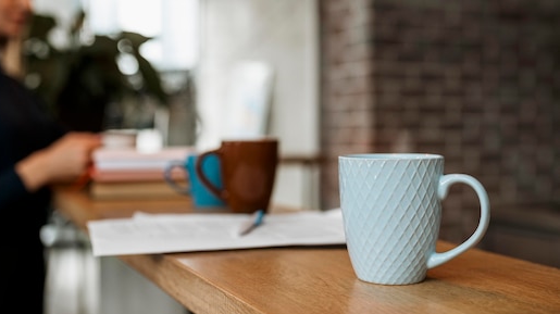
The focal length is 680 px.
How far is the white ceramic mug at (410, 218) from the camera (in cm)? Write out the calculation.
Opposite edges: (342, 218), (490, 218)
Actual span ~ 11.4 cm
Span in pixels = 490 - 342 = 148 px
Distance = focal length * actual span / span in pixels = 680 * 11.4 / 148 = 52.4 cm
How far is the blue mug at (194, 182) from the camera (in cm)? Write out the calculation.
Opposite edges: (164, 179), (222, 179)
Actual span ~ 9.3 cm
Span in pixels = 222 - 164 = 58 px
Distance = focal length * actual span / span in pixels = 680 * 9.3 / 58 = 109.0 cm
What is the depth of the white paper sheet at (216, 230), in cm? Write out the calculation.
Opposite edges: (89, 236), (342, 225)
Actual span ~ 29.7 cm
Span in pixels = sqrt((342 - 89)**2 + (236 - 225)**2) = 253 px
Distance = focal length * actual span / span in pixels = 680 * 29.7 / 253 = 79.8 cm
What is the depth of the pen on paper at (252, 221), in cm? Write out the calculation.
Opposite edges: (237, 235), (264, 212)
Actual span ~ 4.3 cm
Span in pixels = sqrt((264 - 237)**2 + (235 - 212)**2) = 35 px
Distance = focal length * actual span / span in pixels = 680 * 4.3 / 35 = 83.5 cm
